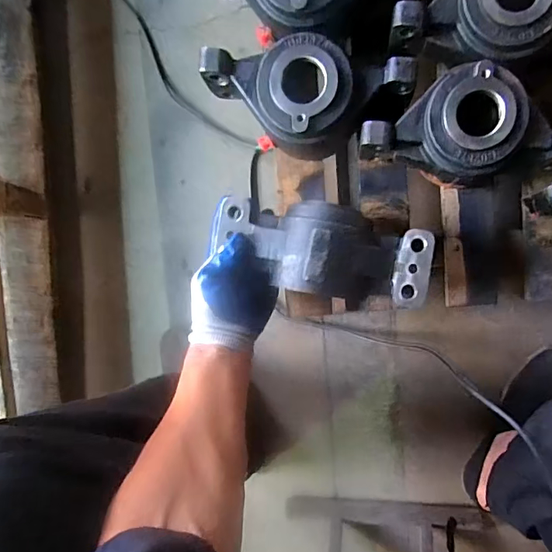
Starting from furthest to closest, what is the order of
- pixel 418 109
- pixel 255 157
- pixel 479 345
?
pixel 255 157
pixel 479 345
pixel 418 109

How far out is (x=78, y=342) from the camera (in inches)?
29.92

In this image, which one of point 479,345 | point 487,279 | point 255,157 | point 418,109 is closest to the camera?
point 418,109

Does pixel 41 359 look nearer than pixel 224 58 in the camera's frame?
No

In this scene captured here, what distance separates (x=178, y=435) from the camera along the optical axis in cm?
38.2

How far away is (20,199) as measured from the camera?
0.715 meters

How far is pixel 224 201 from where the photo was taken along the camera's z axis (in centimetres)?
52.8

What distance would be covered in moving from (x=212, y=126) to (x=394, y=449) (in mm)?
564

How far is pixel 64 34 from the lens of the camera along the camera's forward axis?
757mm

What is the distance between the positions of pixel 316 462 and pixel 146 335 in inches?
13.05

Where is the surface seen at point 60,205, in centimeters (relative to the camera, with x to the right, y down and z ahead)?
(-32.4, -10.2, 75.5)

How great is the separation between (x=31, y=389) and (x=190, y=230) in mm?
362

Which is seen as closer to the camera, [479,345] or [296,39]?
[296,39]

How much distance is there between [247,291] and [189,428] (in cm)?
17.0

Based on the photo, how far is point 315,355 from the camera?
27.50 inches

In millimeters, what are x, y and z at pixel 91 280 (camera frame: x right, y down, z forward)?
(-288, 12, 762)

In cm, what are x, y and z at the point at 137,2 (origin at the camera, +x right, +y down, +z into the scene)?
(-19.7, -39.3, 74.5)

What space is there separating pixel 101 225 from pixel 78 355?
20.9 cm

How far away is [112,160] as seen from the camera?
0.767 meters

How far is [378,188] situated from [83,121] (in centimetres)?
47.1

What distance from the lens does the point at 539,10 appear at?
460mm

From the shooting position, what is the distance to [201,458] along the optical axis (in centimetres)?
36.3
